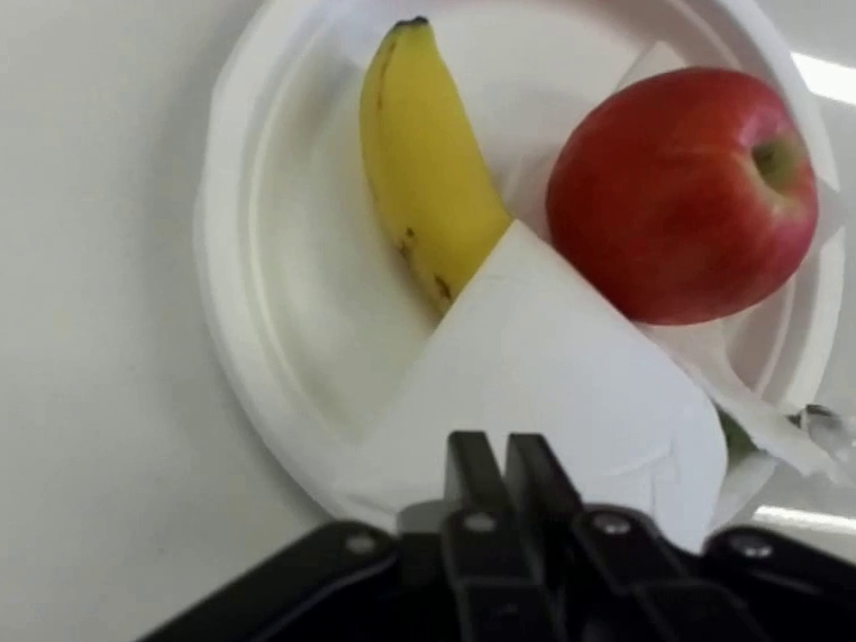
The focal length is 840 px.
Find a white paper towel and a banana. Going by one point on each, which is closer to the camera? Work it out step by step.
White paper towel: pixel (572, 378), depth ≈ 21.3 cm
Banana: pixel (430, 159), depth ≈ 24.7 cm
Compare the depths: 21.3 < 24.7
Answer: white paper towel
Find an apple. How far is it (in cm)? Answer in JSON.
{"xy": [673, 195], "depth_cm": 22.6}
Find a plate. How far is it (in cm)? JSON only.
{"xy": [319, 286], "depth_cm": 27.1}
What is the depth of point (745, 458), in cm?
28.7
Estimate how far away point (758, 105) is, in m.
0.231
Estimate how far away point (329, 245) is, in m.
0.271
